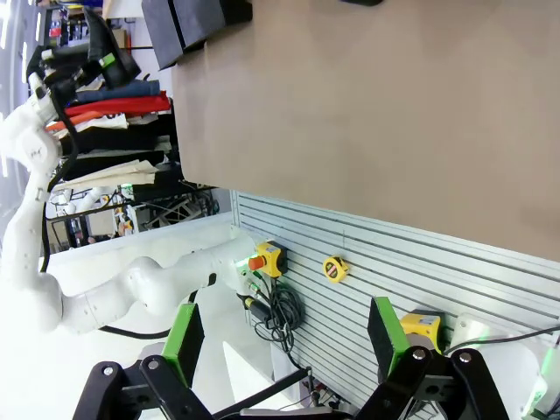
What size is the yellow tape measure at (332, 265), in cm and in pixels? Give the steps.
Physical span ~ 5.9 cm
Endpoints: (326, 258), (342, 278)
Apparent span = sqrt((342 - 326)**2 + (278 - 258)**2) = 26 px
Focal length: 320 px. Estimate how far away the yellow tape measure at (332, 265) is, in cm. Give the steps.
Depth = focal length * physical span / apparent span = 320 * 5.9 / 26 = 72.6 cm
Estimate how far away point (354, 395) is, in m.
0.780
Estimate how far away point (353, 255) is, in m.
0.689
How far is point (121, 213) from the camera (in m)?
3.369
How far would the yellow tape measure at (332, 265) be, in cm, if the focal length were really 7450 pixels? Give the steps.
Depth = focal length * physical span / apparent span = 7450 * 5.9 / 26 = 1690.6 cm
